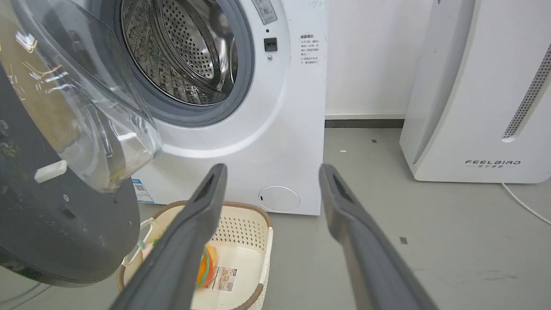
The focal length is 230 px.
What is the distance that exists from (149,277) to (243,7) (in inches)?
16.89

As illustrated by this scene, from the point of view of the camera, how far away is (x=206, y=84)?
2.821 ft

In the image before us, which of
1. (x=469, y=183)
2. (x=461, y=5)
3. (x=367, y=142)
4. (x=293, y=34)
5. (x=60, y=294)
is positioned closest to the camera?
(x=293, y=34)

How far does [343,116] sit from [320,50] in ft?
2.130

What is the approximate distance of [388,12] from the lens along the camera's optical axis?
2.469 ft

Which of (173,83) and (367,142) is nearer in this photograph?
(173,83)

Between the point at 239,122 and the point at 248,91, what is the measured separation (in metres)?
0.077

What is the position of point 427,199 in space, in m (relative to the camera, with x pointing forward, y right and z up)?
(0.707, 0.458, -0.135)

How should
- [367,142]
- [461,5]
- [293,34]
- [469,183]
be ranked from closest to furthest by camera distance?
1. [293,34]
2. [461,5]
3. [469,183]
4. [367,142]

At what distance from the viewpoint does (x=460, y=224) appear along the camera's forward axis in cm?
62.9

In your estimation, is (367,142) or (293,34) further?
(367,142)

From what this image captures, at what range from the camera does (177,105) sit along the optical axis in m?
0.573

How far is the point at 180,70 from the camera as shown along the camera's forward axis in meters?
0.795

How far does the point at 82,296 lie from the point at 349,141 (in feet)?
3.274

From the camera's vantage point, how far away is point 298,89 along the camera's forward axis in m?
0.435

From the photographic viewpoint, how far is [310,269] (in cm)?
57.5

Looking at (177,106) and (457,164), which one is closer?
(177,106)

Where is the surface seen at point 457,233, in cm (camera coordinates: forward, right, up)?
(61.1, 48.1, -20.7)

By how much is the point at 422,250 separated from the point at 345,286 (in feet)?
0.745

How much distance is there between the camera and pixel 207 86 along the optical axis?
0.863 meters

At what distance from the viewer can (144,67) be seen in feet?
2.138

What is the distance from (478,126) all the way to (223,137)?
0.642 metres

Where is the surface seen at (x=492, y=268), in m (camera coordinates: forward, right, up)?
(0.530, 0.508, -0.266)
